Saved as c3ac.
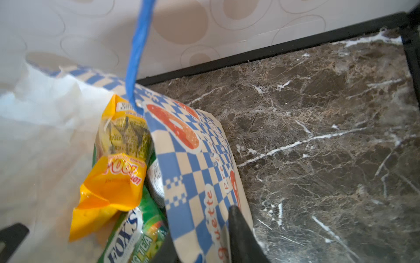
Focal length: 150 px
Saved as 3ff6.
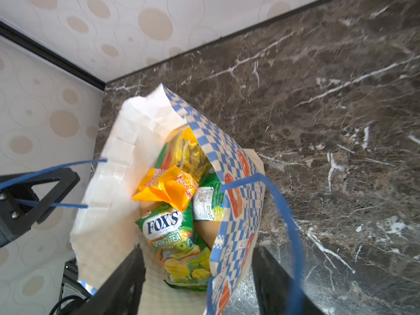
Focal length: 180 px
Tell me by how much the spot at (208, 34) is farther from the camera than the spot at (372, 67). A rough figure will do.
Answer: about 8 inches
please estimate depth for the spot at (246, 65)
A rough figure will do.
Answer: about 19 inches
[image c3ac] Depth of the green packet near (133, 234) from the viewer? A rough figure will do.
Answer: about 7 inches
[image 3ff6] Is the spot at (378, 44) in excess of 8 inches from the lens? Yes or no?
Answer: yes
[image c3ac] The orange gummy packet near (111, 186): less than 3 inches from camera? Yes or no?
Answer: no
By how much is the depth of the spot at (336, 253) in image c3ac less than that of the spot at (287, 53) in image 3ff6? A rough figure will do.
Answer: 7 inches
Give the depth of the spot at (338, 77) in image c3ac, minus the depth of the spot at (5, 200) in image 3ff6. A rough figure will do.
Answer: 4 inches
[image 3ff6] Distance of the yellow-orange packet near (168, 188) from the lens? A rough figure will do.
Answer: about 10 inches
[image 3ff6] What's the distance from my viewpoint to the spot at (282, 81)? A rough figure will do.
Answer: about 17 inches
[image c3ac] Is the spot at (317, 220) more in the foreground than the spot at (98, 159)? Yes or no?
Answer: no
